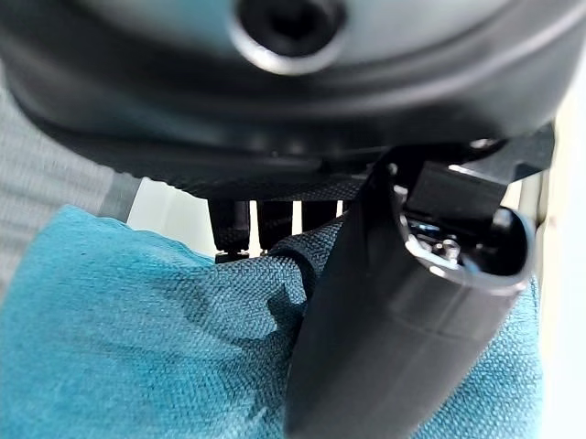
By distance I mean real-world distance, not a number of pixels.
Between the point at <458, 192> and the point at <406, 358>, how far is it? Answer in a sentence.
The point at <406, 358> and the point at <458, 192> are 1.7 inches apart.
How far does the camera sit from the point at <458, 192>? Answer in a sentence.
In camera coordinates, the point at <458, 192> has a depth of 2.5 inches.
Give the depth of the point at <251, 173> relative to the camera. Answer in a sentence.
In this image, the depth of the point at <251, 173> is roughly 2.7 inches.
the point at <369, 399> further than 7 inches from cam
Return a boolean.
false
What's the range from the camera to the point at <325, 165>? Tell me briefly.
The depth of the point at <325, 165> is 2.6 inches.
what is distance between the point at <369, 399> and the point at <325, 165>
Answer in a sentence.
The straight-line distance between the point at <369, 399> and the point at <325, 165> is 2.6 inches.
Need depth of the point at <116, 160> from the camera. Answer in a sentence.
In camera coordinates, the point at <116, 160> has a depth of 2.5 inches.
